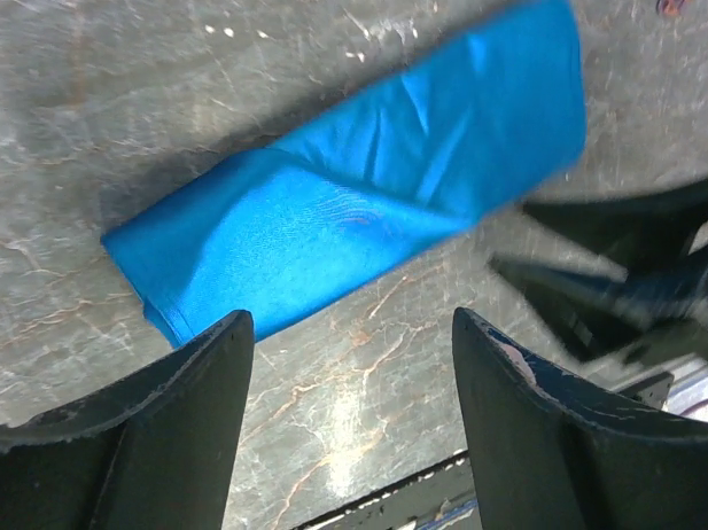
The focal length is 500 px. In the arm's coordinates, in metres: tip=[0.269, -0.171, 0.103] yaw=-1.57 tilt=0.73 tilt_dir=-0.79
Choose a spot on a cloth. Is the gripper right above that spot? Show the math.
Cloth: at (313, 211)
Spot straight below the gripper: (256, 243)
Offset right in the image ≈ 0.027 m
Offset up in the image ≈ 0.009 m
Image right, in the arm's axes = (cos(yaw), sin(yaw)) = (cos(-1.57), sin(-1.57)) = (0.001, -1.000)
Image up, in the arm's axes = (-sin(yaw), cos(yaw)) = (1.000, 0.001)
Move = offset right · image right + offset up · image up = 0.027 · (0.001, -1.000) + 0.009 · (1.000, 0.001) = (0.009, -0.027) m
Target = tip + move = (0.269, -0.171) + (0.009, -0.027) = (0.278, -0.198) m
Distance to move = √(0.009² + (-0.027)²) = 0.028 m
Lined up (within 0.02 m)? 0.028 ≥ 0.02, so no
